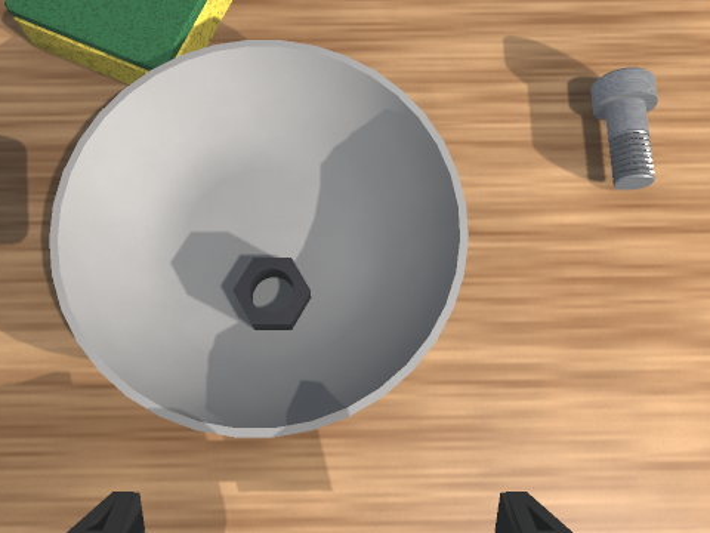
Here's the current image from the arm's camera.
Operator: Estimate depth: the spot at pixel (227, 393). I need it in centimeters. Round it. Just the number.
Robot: 24
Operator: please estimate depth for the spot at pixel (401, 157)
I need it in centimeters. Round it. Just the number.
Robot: 26
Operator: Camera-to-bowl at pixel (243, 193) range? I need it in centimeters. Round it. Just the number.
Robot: 27
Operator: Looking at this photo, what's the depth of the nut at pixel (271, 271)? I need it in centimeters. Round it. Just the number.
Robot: 25
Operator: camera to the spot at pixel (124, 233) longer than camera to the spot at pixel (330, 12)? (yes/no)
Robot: no
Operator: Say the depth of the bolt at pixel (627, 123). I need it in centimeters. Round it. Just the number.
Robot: 27
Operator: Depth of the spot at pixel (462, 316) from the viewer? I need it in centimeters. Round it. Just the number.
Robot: 27
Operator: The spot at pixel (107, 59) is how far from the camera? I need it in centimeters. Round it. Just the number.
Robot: 27
